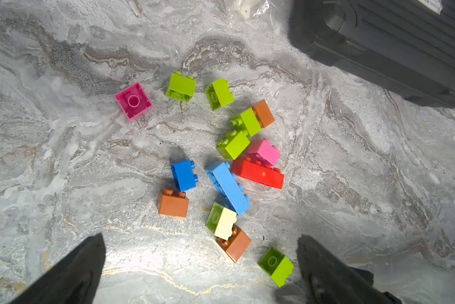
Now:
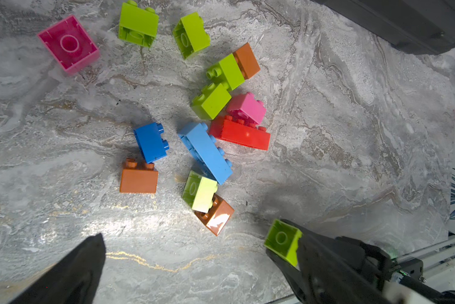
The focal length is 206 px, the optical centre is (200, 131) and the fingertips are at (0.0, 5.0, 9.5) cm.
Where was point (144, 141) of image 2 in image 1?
[179, 174]
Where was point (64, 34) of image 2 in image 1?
[131, 95]
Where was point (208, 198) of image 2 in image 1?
[228, 227]
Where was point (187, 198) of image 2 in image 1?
[210, 226]
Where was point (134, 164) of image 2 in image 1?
[171, 192]
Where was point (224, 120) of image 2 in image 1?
[244, 160]
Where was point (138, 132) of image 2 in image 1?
[175, 167]
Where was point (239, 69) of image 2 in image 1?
[256, 119]
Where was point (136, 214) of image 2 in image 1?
[168, 236]
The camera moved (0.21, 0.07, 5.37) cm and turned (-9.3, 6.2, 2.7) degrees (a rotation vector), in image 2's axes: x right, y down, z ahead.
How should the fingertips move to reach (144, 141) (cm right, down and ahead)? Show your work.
Match in image 1: (179, 174)
Lens distortion: small
Without the rotation = (179, 174) rotated by (9.3, -6.2, -2.7) degrees = (158, 142)
Shift in x = 158 - 144 = 14 px
Pixels from centre = 158 - 200 = -42 px
Depth = (focal length * move right - pixels from centre * move ahead) / shift = (206 * 0.21 - (-42) * 5.37) / 14 = (43.26 - (-225.54)) / 14 = 268.8 / 14 = 19.2 cm
Right of the camera = (x - centre x) * depth / focal length = (144 - 200) * 19.2 / 206 = -5.2 cm
Down from the camera = (y - centre y) * depth / focal length = (141 - 131) * 19.2 / 206 = 0.9 cm
Offset = (right, down, depth) - fingertips = (-5.2, 0.9, 19.2) - (0.0, 5.0, 9.5) = (-5.2, -4.1, 9.7) cm
Would the fingertips close on that exact spot? no
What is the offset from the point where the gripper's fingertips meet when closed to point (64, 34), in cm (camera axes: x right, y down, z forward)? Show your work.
Match in image 1: (131, 95)
Lens distortion: small
Without the rotation = (131, 95) rotated by (9.3, -6.2, -2.7) degrees = (99, 61)
Shift in x = 99 - 64 = 35 px
Pixels from centre = 99 - 200 = -101 px
Depth = (focal length * move right - pixels from centre * move ahead) / shift = (206 * 0.21 - (-101) * 5.37) / 35 = (43.26 - (-542.37)) / 35 = 585.63 / 35 = 16.7 cm
Right of the camera ≈ -11.0 cm
Down from the camera ≈ -7.3 cm
Offset = (right, down, depth) - fingertips = (-11.0, -7.3, 16.7) - (0.0, 5.0, 9.5) = (-11.0, -12.3, 7.2) cm
Would the fingertips close on that exact spot? no
